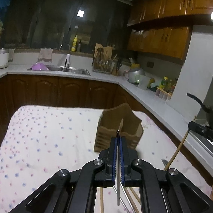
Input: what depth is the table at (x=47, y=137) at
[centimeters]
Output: The table at (x=47, y=137) appears at a camera distance of 39.6 centimeters.
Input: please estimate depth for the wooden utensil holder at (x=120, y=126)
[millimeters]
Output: The wooden utensil holder at (x=120, y=126) lies at roughly 349 millimeters from the camera.
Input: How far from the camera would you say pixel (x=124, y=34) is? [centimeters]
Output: The range from the camera to pixel (x=124, y=34) is 177.6 centimeters.
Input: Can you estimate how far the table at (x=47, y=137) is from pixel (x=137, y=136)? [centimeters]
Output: The 3D distance between pixel (x=137, y=136) and the table at (x=47, y=137) comes to 33.6 centimeters.
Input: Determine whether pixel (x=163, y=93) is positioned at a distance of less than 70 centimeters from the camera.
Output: No.
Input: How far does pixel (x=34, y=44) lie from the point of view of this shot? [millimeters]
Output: In this image, the depth of pixel (x=34, y=44) is roughly 1444 millimeters.
